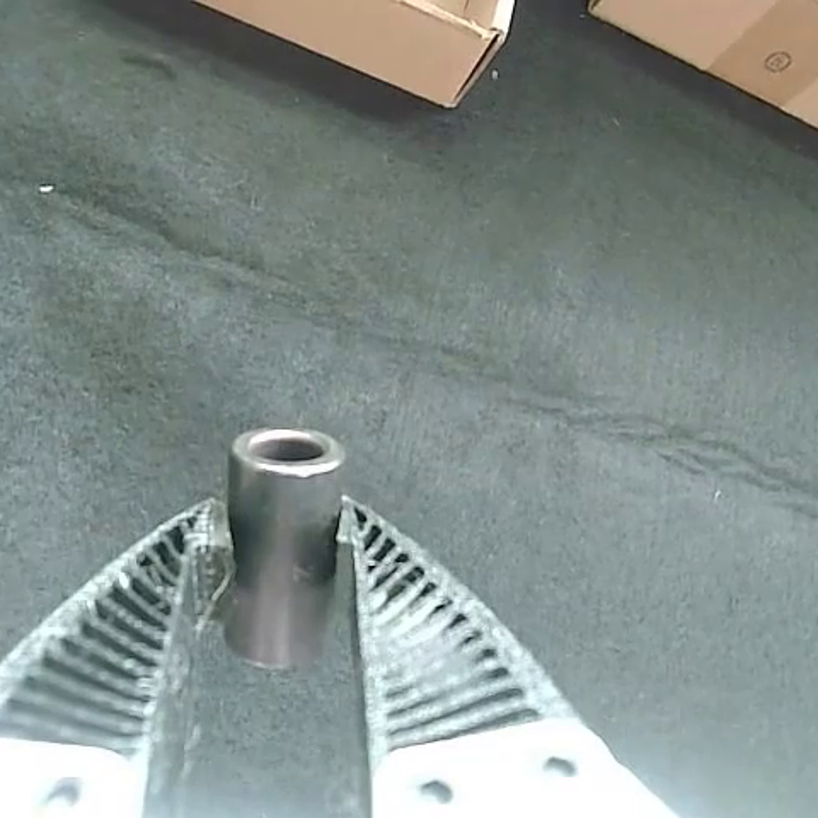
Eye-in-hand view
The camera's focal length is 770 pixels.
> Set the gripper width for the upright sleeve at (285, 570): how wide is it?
1.6cm
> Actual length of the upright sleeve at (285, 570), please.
3.9cm
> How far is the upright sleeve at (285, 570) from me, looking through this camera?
12.0cm
